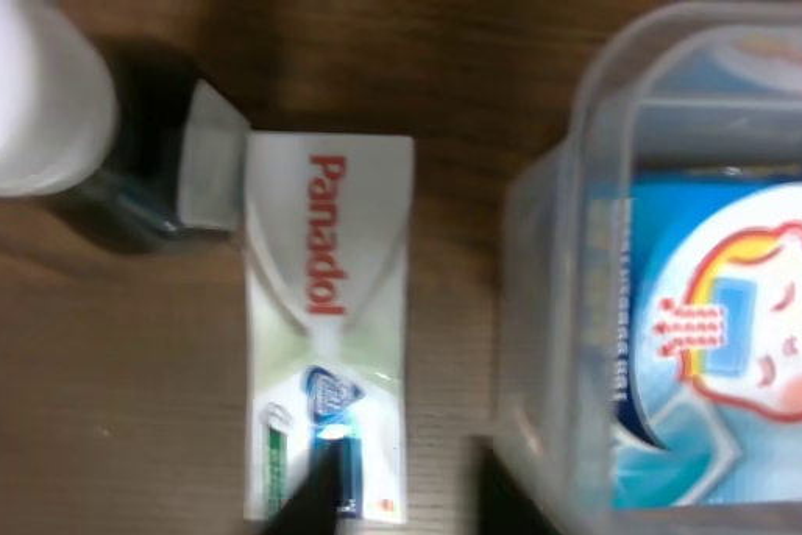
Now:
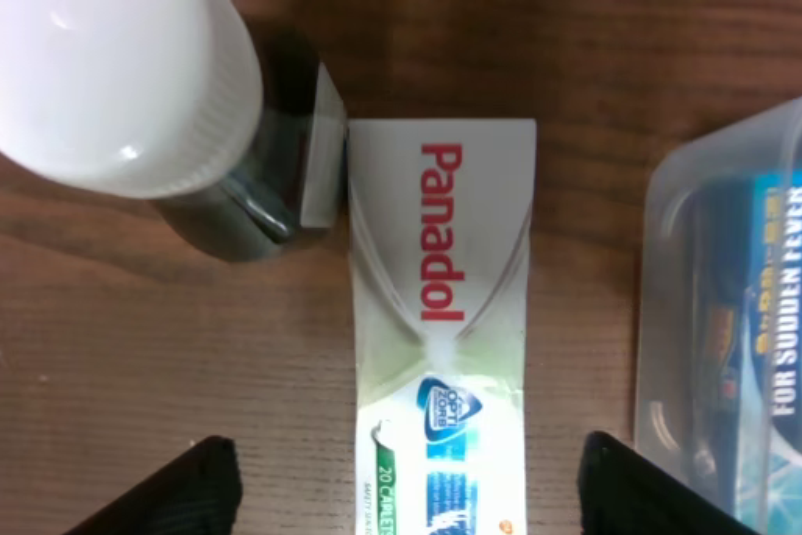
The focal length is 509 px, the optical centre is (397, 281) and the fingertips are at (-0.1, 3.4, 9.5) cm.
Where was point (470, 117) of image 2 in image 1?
[355, 133]
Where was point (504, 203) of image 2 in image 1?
[383, 210]
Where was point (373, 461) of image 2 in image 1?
[265, 444]
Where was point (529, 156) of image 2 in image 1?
[406, 168]
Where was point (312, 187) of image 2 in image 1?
[192, 190]
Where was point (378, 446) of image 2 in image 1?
[270, 430]
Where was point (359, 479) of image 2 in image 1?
[252, 461]
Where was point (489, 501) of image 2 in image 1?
[371, 481]
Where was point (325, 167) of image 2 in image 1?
[212, 174]
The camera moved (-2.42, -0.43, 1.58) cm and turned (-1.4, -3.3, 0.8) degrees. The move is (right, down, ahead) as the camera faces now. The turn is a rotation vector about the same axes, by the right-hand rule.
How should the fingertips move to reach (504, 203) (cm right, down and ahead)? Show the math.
Match in image 1: (383, 210)
Lens distortion: small
Without the rotation = (383, 210) rotated by (1.4, 3.3, -0.8) degrees = (411, 197)
Shift in x = 411 − 504 = -93 px
Pixels from centre = 411 − 397 = 14 px
Depth = (focal length × move right − pixels from centre × move ahead) ÷ shift = (509 × (-2.42) − 14 × 1.58) ÷ (-93) = (-1231.78 − 22.12) ÷ (-93) = -1253.9 ÷ (-93) = 13.5 cm
Right of the camera = (x − centre x) × depth ÷ focal length = (504 − 397) × 13.5 ÷ 509 = 2.8 cm
Down from the camera = (y − centre y) × depth ÷ focal length = (203 − 281) × 13.5 ÷ 509 = -2.1 cm
From the fingertips = (right, down, depth) − fingertips = (2.8, -2.1, 13.5) − (-0.1, 3.4, 9.5) = (2.9, -5.5, 4.0) cm
Would the fingertips close on that exact spot? no
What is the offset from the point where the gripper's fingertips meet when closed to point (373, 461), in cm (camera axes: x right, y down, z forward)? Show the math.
Match in image 1: (265, 444)
Lens distortion: small
Without the rotation = (265, 444) rotated by (1.4, 3.3, -0.8) degrees = (299, 430)
Shift in x = 299 − 373 = -74 px
Pixels from centre = 299 − 397 = -98 px
Depth = (focal length × move right − pixels from centre × move ahead) ÷ shift = (509 × (-2.42) − (-98) × 1.58) ÷ (-74) = (-1231.78 − (-154.84)) ÷ (-74) = -1076.94 ÷ (-74) = 14.6 cm
Right of the camera = (x − centre x) × depth ÷ focal length = (373 − 397) × 14.6 ÷ 509 = -0.7 cm
Down from the camera = (y − centre y) × depth ÷ focal length = (461 − 281) × 14.6 ÷ 509 = 5.2 cm
From the fingertips = (right, down, depth) − fingertips = (-0.7, 5.2, 14.6) − (-0.1, 3.4, 9.5) = (-0.6, 1.8, 5.1) cm
Would the fingertips close on that exact spot? no
